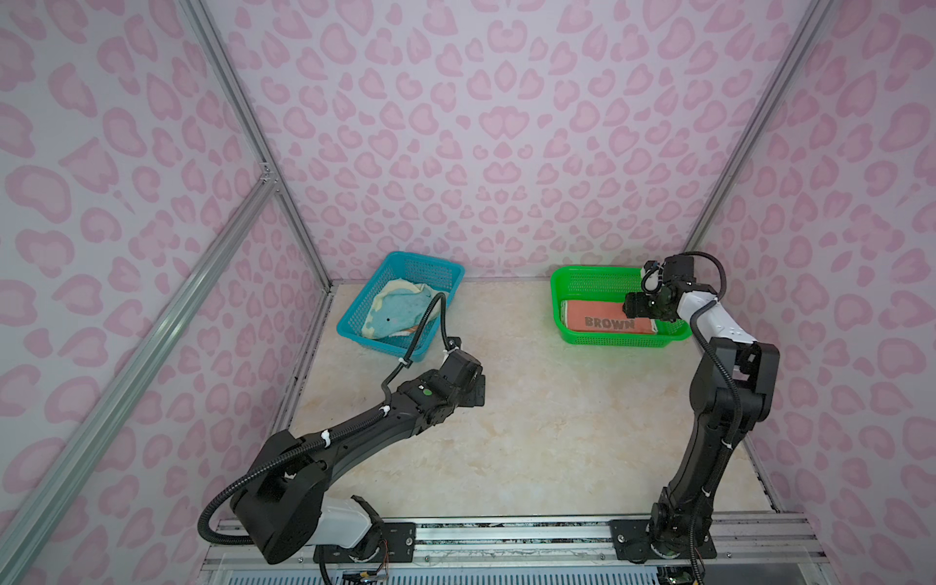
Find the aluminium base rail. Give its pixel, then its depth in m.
(789, 548), 0.739 m
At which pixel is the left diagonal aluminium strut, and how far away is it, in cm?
(150, 355), 58.1 cm
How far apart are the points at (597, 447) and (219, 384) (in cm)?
86.8
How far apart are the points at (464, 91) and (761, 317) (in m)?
0.90
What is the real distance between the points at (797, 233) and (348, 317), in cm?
109.6
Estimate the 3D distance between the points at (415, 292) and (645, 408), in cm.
72.6
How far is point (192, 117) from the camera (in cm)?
71.7
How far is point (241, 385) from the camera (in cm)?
86.2
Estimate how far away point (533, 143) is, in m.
0.93
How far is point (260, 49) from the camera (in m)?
0.77
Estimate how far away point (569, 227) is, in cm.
111.2
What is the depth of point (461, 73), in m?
0.81
